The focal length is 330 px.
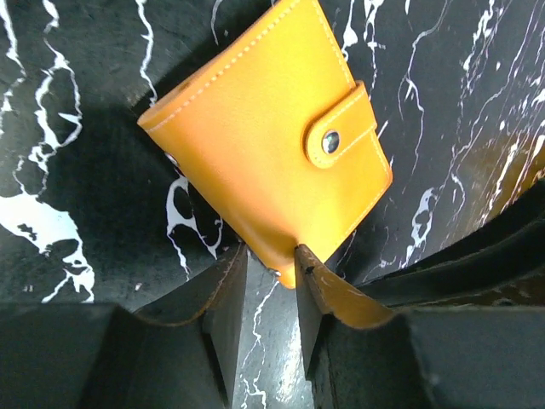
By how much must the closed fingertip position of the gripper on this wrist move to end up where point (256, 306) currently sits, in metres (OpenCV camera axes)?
(-0.007, 0.031, 0.021)

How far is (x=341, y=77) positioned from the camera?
133 millimetres

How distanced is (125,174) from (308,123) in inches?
2.76

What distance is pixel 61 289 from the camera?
0.381 feet

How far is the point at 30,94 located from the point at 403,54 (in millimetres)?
160

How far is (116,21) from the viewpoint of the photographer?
0.324 feet

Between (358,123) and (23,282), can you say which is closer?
(23,282)

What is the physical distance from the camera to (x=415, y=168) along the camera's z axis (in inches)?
8.04

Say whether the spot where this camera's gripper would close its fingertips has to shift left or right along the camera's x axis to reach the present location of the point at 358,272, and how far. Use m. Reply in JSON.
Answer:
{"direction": "right", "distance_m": 0.055}

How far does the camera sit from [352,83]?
0.14 meters

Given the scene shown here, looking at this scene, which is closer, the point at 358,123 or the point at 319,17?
the point at 319,17

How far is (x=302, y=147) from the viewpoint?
132mm

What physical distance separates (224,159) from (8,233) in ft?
0.23

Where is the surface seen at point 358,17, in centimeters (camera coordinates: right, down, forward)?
(3.7, -8.4, 14.5)

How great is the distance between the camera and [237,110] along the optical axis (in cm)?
11.2

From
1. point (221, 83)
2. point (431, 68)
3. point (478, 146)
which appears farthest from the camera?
point (478, 146)

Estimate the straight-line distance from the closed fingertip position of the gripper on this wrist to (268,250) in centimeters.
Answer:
0.7

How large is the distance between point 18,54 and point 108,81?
0.074 feet

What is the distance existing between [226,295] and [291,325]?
11.4 centimetres

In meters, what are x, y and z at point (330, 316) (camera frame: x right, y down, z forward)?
(0.012, 0.023, 0.070)

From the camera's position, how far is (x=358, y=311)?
0.07 m

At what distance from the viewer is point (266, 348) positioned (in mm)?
186

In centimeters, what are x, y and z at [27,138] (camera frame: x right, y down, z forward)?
(-7.3, -2.0, 9.7)

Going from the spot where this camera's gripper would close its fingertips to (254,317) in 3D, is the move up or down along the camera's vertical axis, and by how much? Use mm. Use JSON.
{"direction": "down", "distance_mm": 38}

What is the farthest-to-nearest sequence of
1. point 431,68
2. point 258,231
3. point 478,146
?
point 478,146 > point 431,68 > point 258,231

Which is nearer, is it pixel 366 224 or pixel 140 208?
pixel 140 208

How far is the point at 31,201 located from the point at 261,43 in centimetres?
8.9
